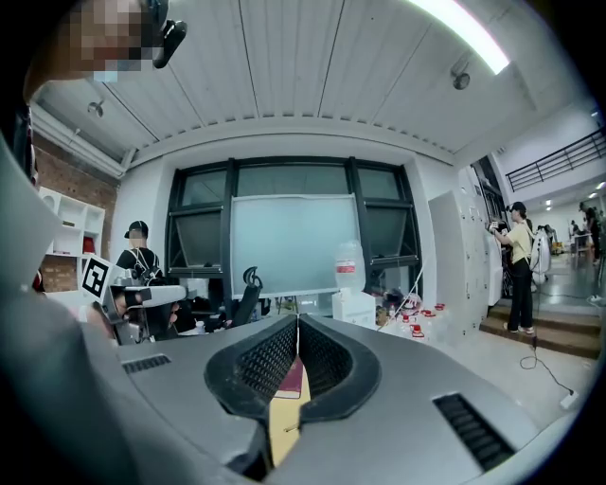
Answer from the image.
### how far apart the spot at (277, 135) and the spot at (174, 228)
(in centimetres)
My estimate is 182.9 centimetres.

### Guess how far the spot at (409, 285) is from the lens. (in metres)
I'd say 1.845 metres.

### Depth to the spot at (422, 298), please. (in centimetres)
Its depth is about 158.3 centimetres.

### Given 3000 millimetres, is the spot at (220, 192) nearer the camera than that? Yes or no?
Yes

